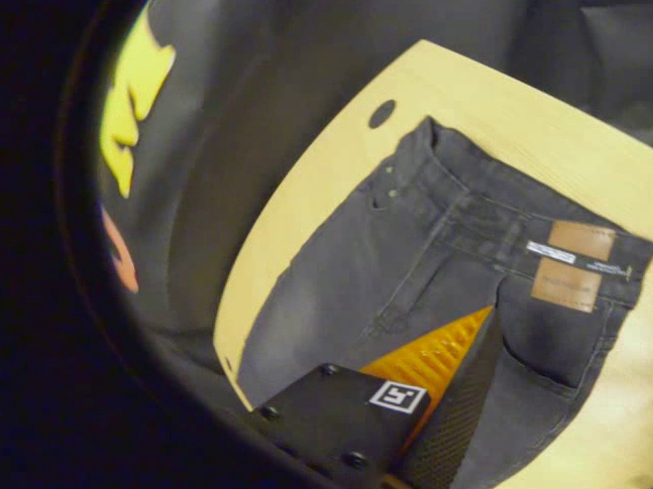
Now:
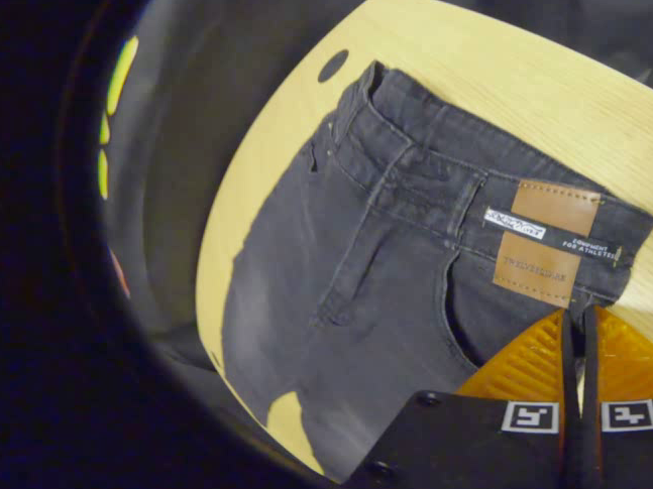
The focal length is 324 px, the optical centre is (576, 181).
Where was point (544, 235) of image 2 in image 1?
[574, 260]
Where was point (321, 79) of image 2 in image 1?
[371, 124]
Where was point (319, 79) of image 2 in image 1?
[369, 124]
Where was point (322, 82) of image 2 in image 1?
[373, 127]
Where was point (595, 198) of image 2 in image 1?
[612, 233]
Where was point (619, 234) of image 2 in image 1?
[629, 258]
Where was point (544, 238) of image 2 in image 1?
[574, 262]
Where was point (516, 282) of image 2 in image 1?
[550, 295]
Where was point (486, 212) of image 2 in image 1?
[529, 244]
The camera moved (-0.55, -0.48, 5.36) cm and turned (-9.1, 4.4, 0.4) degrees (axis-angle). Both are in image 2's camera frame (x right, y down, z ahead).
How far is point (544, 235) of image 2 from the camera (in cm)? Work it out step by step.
In image 1: (574, 260)
Lens distortion: too large to triangulate
Depth by eye ≈ 15.8 cm
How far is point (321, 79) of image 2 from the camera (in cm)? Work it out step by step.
In image 1: (371, 124)
Lens distortion: too large to triangulate
Depth by eye ≈ 29.8 cm
